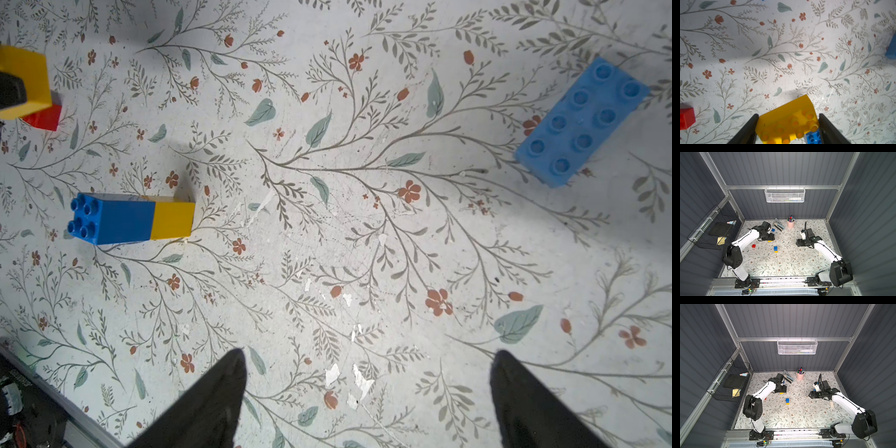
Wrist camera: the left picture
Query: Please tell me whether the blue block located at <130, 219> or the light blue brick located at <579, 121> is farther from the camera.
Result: the blue block
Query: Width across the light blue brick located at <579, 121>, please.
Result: 1.3in
